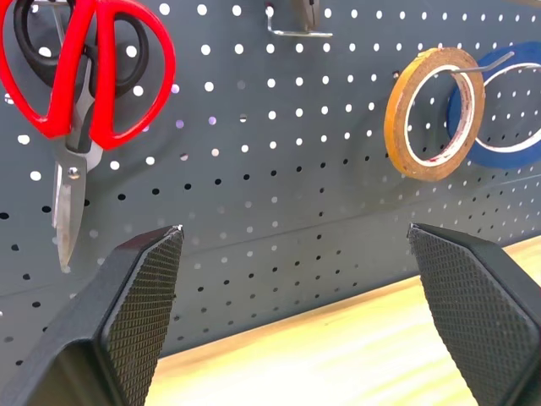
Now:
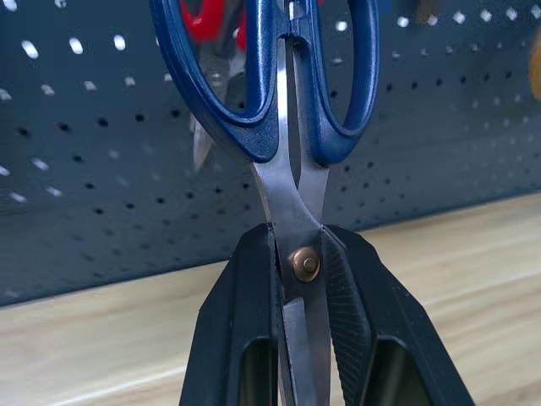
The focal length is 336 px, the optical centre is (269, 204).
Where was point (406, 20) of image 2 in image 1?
[274, 113]
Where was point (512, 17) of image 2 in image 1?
[373, 108]
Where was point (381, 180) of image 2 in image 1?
[290, 263]
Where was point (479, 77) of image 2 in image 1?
[360, 159]
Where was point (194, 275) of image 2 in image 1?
hidden
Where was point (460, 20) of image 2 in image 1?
[326, 112]
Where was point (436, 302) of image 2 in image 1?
[357, 393]
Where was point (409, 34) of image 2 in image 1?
[280, 124]
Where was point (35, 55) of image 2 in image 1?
out of view
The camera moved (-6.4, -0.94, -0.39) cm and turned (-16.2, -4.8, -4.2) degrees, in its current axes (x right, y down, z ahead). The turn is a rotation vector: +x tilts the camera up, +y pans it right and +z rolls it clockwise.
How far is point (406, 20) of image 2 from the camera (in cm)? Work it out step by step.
Match in image 1: (274, 113)
Lens distortion: small
Corrected for the turn = (274, 113) rotated by (16.2, 4.8, 4.2) degrees = (316, 0)
Parallax in x = 316 − 406 = -90 px
Pixels from centre = 316 − 269 = 47 px
Depth = (focal length × move right − pixels from centre × move ahead) / parallax = (336 × (-6.4) − 47 × (-0.39)) / (-90) = (-2150.4 − (-18.33)) / (-90) = -2132.07 / (-90) = 23.7 cm
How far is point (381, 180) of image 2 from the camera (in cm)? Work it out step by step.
Match in image 1: (290, 263)
Lens distortion: small
Corrected for the turn = (290, 263) rotated by (16.2, 4.8, 4.2) degrees = (317, 170)
Parallax in x = 317 − 381 = -64 px
Pixels from centre = 317 − 269 = 48 px
Depth = (focal length × move right − pixels from centre × move ahead) / parallax = (336 × (-6.4) − 48 × (-0.39)) / (-64) = (-2150.4 − (-18.72)) / (-64) = -2131.68 / (-64) = 33.3 cm
